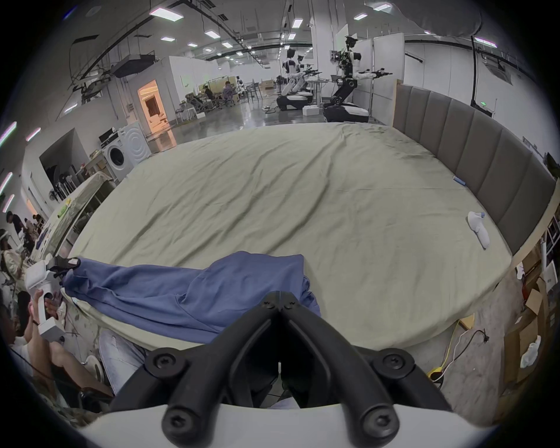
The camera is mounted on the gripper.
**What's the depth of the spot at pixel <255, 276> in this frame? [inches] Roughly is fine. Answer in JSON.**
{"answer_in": 11}

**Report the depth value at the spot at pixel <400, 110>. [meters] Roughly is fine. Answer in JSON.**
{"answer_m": 0.75}

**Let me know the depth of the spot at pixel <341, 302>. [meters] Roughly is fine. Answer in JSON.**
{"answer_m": 0.24}

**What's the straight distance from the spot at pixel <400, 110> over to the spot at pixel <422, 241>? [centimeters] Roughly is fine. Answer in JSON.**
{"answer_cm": 103}

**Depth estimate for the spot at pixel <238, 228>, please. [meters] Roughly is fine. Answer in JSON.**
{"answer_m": 0.37}

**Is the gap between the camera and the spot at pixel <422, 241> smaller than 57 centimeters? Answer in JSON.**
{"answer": true}

